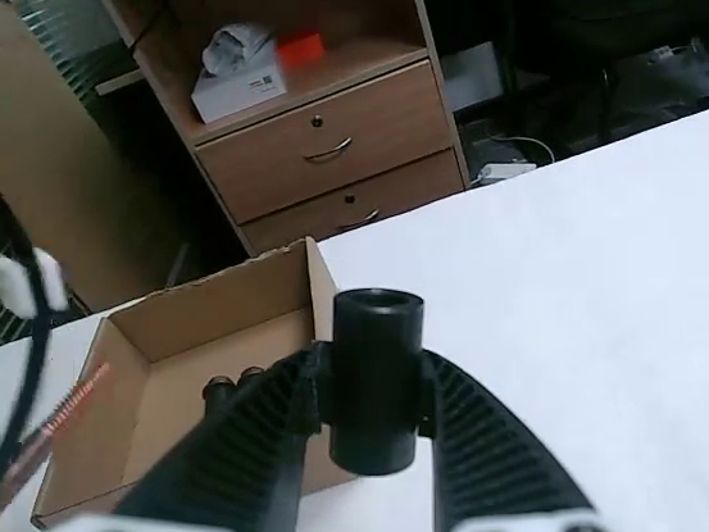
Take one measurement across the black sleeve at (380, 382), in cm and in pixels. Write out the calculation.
Real size ≈ 2.0 cm
Edges: (332, 379), (422, 386)
Size in the image = √((422 − 332)² + (386 − 379)²) = 90 px
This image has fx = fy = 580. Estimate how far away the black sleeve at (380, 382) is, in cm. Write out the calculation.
Depth = focal length × real size ÷ size in the image = 580 × 2.0 ÷ 90 = 12.9 cm
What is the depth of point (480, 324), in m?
0.318
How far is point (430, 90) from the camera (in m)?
0.933
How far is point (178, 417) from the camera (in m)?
0.342
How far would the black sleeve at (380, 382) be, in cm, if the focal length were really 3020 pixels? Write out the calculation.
Depth = focal length × real size ÷ size in the image = 3020 × 2.0 ÷ 90 = 67.1 cm
